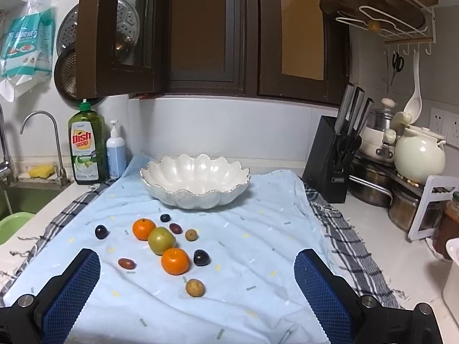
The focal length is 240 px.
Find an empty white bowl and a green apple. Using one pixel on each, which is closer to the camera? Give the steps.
Empty white bowl: pixel (195, 180), depth ~ 70.1 cm
Green apple: pixel (162, 240), depth ~ 38.6 cm
Depths: 38.6 < 70.1
Closer: green apple
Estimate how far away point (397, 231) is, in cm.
43.6
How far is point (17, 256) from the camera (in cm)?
34.3
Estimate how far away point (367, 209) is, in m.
0.55
